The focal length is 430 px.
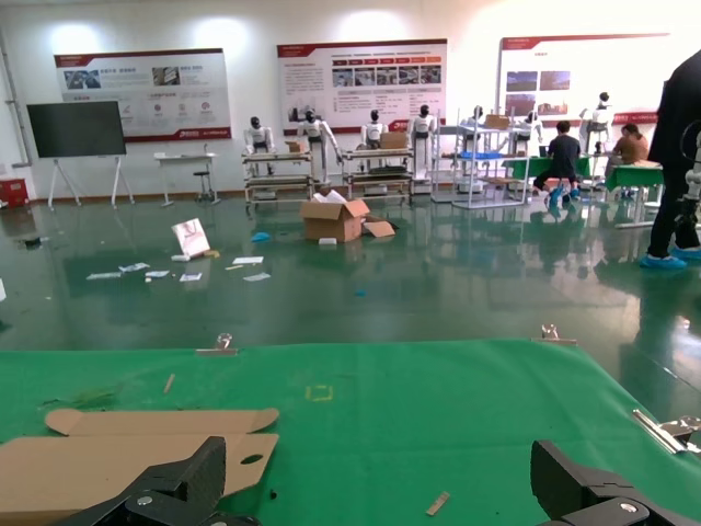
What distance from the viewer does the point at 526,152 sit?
21.793ft

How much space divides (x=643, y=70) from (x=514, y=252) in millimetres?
5166

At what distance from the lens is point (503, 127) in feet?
20.801

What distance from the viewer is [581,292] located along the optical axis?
10.803 ft

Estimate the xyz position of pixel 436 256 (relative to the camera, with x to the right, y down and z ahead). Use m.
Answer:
(0.818, -0.086, 4.206)

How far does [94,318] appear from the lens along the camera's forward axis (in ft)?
9.574

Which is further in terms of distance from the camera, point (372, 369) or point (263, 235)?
point (263, 235)

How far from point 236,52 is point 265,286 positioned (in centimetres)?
507.3

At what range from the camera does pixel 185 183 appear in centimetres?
747.8

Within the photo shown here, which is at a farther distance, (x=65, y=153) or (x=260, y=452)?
(x=65, y=153)

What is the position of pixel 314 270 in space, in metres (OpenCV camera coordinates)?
(-0.340, 0.039, 3.868)

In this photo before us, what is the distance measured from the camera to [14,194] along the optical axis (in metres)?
6.890

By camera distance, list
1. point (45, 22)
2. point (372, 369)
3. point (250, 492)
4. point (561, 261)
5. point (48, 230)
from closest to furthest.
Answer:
point (250, 492), point (372, 369), point (561, 261), point (48, 230), point (45, 22)

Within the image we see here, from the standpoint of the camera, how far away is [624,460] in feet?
1.581

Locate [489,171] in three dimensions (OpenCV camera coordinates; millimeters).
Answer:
(2266, -1569, 7127)

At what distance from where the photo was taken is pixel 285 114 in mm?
7261

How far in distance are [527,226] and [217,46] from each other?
5476 millimetres

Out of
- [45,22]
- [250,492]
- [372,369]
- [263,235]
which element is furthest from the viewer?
[45,22]

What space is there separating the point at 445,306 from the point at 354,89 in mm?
5328

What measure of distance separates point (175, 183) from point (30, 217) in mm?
2219

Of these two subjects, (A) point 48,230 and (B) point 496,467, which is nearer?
(B) point 496,467

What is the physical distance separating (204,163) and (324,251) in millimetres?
4112

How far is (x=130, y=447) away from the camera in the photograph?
0.517m
